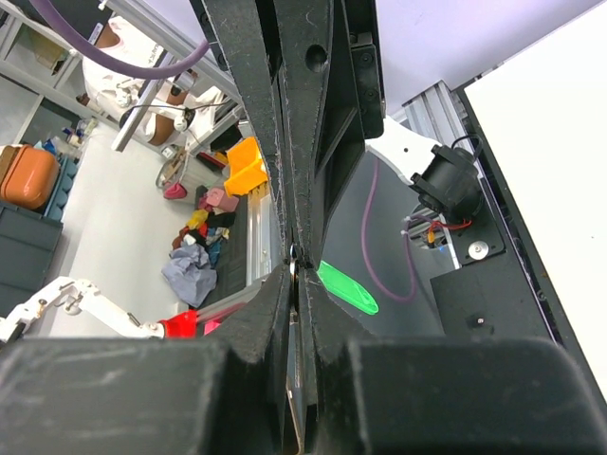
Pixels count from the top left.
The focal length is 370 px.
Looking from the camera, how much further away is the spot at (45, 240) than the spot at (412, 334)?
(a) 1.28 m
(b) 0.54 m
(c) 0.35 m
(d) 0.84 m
a
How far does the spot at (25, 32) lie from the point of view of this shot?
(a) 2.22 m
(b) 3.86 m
a
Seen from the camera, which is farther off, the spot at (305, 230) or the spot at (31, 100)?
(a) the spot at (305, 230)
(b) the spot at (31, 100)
b
